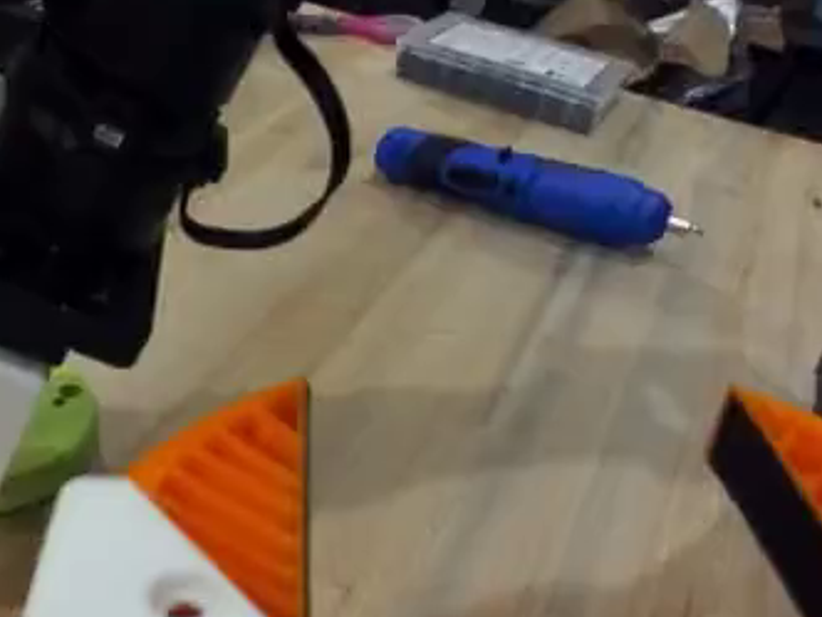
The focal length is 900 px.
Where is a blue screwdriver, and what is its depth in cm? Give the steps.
Pixel: (585, 201)
Opposite edges: (378, 155), (699, 229)
Apparent span = √((699 - 378)² + (229 - 155)²) = 329 px
True span ≈ 23.5 cm
Distance = focal length · true span / apparent span = 900 · 23.5 / 329 = 64.3 cm
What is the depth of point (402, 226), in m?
0.609
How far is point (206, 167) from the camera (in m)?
0.257
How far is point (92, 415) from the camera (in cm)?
39.2
